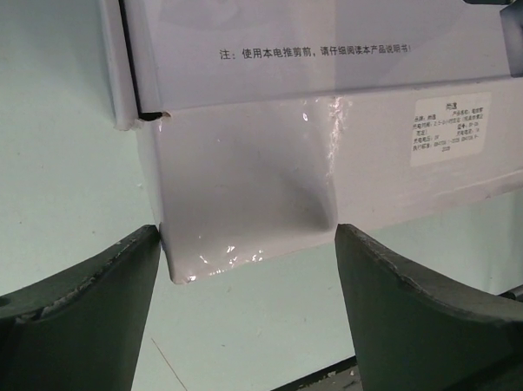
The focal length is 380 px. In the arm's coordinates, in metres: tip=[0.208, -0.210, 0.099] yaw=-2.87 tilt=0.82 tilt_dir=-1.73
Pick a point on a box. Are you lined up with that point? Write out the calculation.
Box: pixel (363, 102)
Going straight down, the gripper lands at: (248, 235)
Error right in the picture: about 0.045 m
Error up in the picture: about 0.053 m
Picture right, in the arm's axes = (cos(yaw), sin(yaw)) = (cos(-2.87), sin(-2.87)) = (-0.963, -0.268)
Picture up, in the arm's axes = (-sin(yaw), cos(yaw)) = (0.268, -0.963)
Move = error right * picture right + error up * picture up = 0.045 * (-0.963, -0.268) + 0.053 * (0.268, -0.963) = (-0.029, -0.063) m
Target = tip + move = (0.208, -0.210) + (-0.029, -0.063) = (0.179, -0.273) m
Distance to move = sqrt((-0.029)^2 + (-0.063)^2) = 0.069 m
Lined up (within 0.02 m)? 0.069 >= 0.02, so no
